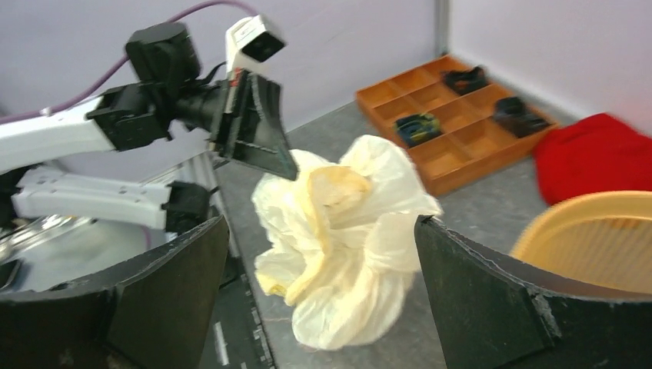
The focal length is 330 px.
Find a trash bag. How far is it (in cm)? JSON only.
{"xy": [338, 265], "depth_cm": 32.0}
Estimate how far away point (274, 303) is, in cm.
53.6
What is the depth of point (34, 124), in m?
0.400
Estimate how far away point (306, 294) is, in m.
0.326
